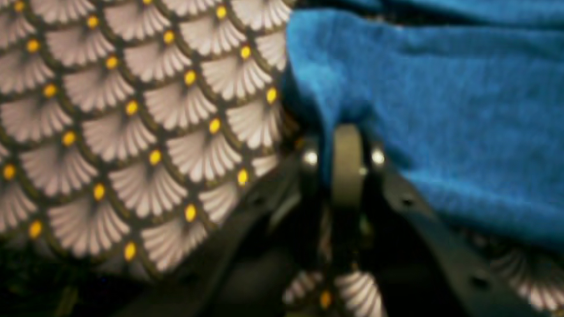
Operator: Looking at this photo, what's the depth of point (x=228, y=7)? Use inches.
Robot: Its depth is about 7.1 in.
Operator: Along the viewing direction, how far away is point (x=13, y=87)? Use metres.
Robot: 0.177 m from the camera.
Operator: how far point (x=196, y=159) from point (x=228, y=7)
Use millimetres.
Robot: Around 81 mm, point to point.
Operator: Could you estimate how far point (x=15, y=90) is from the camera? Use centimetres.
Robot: 17.6 cm, roughly.
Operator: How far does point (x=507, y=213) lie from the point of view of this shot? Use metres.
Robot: Around 0.115 m.
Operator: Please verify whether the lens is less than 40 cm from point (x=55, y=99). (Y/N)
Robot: Y
